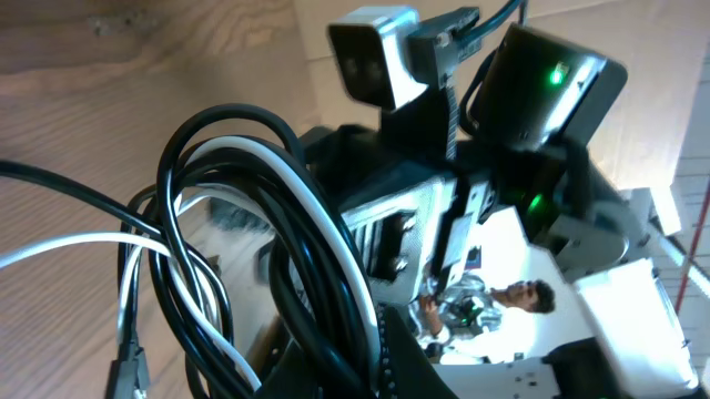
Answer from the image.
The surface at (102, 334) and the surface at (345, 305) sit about 28.7 centimeters from each other.
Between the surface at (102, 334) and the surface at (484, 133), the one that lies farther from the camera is the surface at (102, 334).
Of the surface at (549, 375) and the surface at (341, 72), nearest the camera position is the surface at (341, 72).
